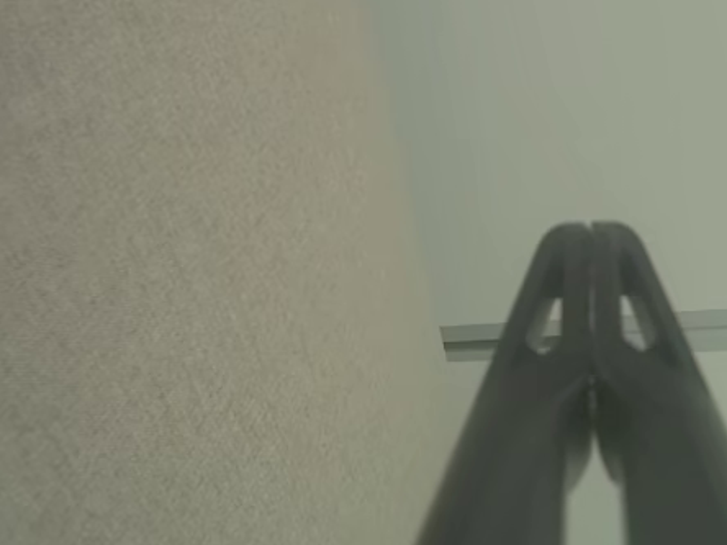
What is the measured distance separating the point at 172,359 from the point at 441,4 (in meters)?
0.618

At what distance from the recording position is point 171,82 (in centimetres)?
27.0

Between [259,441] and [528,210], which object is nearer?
[259,441]

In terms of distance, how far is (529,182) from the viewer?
0.889 meters

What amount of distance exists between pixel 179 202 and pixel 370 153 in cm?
19.3

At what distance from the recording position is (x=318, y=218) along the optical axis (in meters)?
0.374

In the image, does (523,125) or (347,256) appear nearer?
(347,256)

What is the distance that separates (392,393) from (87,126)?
261 millimetres

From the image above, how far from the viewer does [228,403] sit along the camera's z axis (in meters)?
0.298

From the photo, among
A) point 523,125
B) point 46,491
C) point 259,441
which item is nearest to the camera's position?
point 46,491

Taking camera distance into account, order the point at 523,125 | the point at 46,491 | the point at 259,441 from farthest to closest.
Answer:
the point at 523,125 → the point at 259,441 → the point at 46,491

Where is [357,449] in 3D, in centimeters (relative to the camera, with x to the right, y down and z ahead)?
(-0.1, 8.3, 40.5)

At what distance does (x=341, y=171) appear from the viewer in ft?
1.320

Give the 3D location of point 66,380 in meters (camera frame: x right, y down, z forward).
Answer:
(-0.071, 0.026, 0.231)

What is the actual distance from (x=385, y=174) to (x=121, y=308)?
25.6 cm

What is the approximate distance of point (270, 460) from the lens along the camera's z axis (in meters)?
0.325

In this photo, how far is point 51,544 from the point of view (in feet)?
0.751

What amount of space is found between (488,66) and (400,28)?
9.8 cm

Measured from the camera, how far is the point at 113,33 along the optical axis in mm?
245

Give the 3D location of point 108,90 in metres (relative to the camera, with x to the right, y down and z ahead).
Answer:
(-0.068, -0.051, 0.243)

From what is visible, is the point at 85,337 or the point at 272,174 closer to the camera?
the point at 85,337

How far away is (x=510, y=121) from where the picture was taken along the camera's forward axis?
33.45 inches
